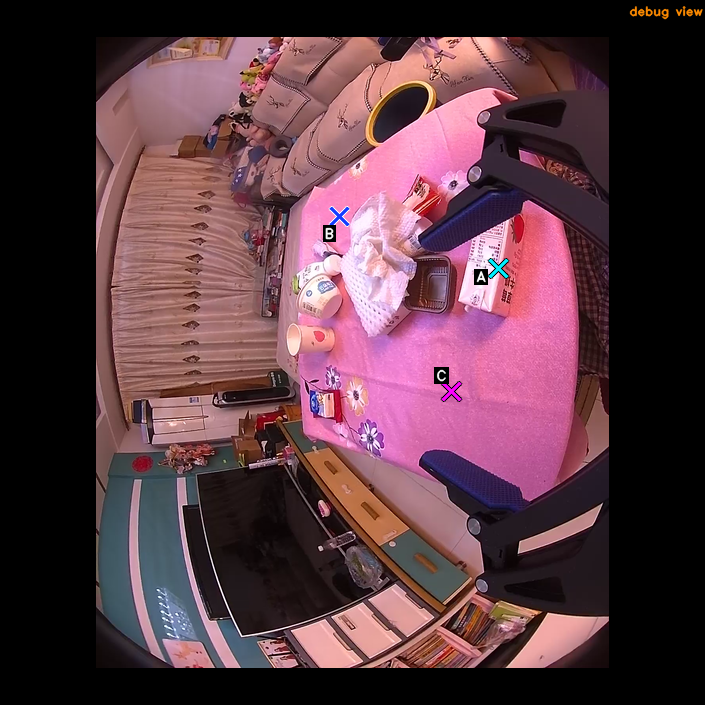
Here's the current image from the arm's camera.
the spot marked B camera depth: 483 mm
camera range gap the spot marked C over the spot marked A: 104 mm
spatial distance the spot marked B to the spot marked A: 414 mm
